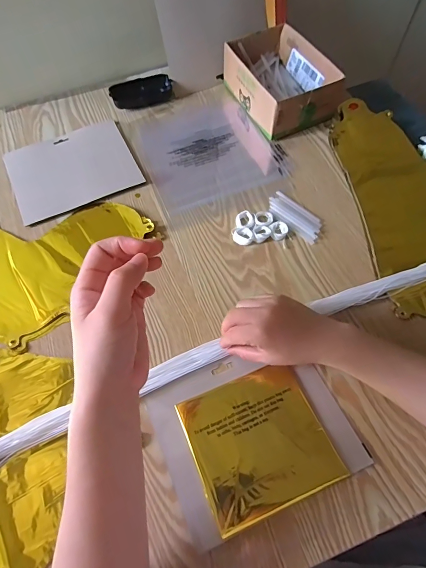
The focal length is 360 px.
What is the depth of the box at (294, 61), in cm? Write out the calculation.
Endpoints: (247, 35), (319, 122)
Physical size ~ 19.2 cm
Apparent size = sqrt((319 - 247)**2 + (122 - 35)**2) = 113 px
Depth = focal length * physical size / apparent size = 360 * 19.2 / 113 = 61.2 cm
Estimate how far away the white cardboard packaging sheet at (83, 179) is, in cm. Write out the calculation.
Endpoints: (13, 193), (130, 150)
Physical size ~ 20.1 cm
Apparent size = sqrt((130 - 13)**2 + (193 - 150)**2) = 125 px
Depth = focal length * physical size / apparent size = 360 * 20.1 / 125 = 57.9 cm
